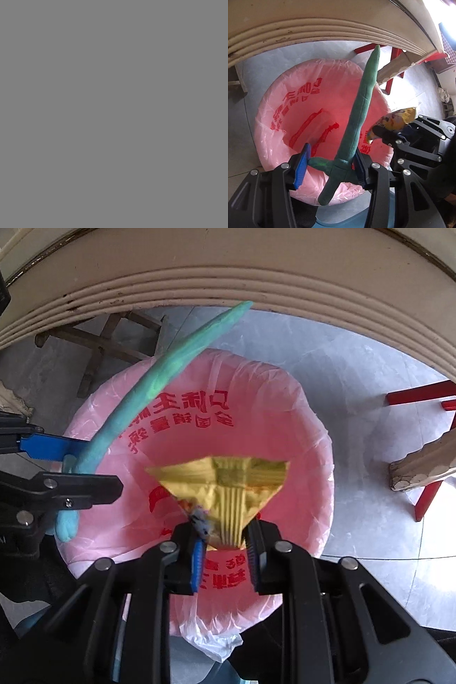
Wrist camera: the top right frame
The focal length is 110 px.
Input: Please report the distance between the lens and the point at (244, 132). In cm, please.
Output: approx. 28.5 cm
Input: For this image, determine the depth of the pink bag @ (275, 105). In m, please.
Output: approx. 0.156 m
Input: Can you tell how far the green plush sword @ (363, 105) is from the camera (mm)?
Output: approx. 97 mm
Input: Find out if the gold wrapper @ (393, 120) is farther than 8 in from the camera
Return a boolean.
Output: false
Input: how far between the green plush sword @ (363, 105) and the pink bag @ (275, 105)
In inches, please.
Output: approx. 5.6 in
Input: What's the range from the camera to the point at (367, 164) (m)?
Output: approx. 0.079 m
